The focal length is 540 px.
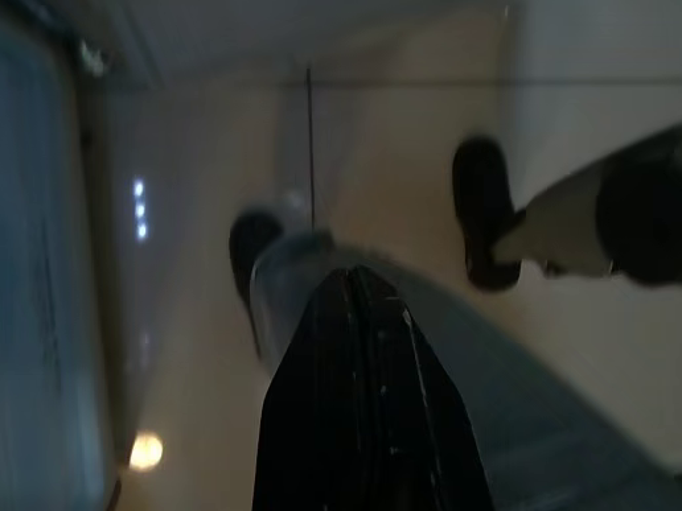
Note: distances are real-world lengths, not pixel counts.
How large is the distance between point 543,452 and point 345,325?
53 millimetres

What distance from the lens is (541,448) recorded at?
4.25 inches

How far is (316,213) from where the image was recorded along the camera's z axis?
59.8 cm

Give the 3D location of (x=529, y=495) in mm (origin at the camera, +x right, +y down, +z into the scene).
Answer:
(34, 43, 99)

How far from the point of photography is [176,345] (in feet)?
1.972

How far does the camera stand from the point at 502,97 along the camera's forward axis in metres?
0.633

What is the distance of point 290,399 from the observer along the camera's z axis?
76 millimetres

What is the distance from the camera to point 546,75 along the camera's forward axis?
644mm

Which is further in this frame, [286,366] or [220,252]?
[220,252]

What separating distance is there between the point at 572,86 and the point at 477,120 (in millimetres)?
136

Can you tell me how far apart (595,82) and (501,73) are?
133mm

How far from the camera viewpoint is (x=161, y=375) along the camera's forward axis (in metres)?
0.600

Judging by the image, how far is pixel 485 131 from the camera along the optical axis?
635mm

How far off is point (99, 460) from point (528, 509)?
1.796 ft

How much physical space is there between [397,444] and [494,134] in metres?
0.619

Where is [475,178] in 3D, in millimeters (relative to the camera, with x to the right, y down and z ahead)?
(152, -88, 614)

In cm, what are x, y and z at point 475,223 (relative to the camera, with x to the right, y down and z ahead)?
(15.2, -3.7, 61.7)

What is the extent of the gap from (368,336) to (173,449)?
23.88 inches

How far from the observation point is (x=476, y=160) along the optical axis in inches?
24.41

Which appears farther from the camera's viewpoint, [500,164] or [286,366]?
[500,164]
